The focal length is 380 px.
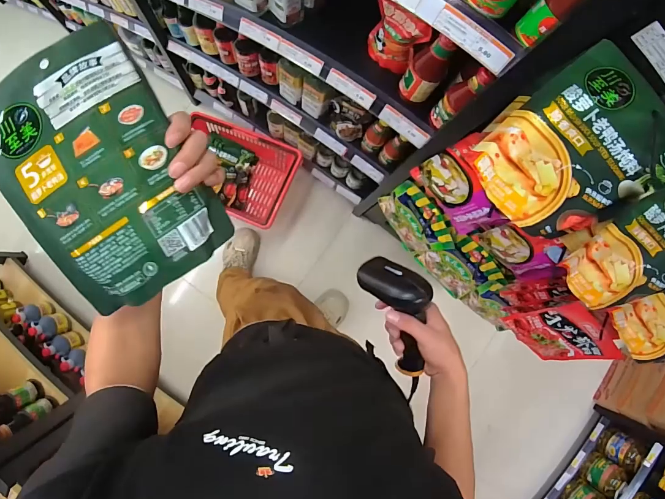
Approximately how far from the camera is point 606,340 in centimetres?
53.3

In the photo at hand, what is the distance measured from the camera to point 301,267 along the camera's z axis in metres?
1.345

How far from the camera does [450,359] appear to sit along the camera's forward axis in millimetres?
456

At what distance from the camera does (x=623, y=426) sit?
1.184 meters

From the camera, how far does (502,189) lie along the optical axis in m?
0.423

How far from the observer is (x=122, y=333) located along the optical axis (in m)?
0.340

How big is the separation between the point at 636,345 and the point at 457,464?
349mm

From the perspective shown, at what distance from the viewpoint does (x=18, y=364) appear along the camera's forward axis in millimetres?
711

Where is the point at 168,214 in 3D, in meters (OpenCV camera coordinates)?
(-0.142, -0.033, 0.310)

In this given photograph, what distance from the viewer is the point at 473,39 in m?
0.359

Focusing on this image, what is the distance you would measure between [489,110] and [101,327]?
52.1 cm

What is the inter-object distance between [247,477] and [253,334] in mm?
350

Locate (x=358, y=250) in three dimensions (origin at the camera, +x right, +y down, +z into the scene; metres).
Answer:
(0.096, 0.005, 1.377)

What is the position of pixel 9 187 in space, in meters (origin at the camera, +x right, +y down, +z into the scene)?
(-0.274, -0.063, 0.235)

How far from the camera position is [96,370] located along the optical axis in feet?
1.062

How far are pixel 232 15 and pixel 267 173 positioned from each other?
0.719 meters

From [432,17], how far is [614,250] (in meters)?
0.346
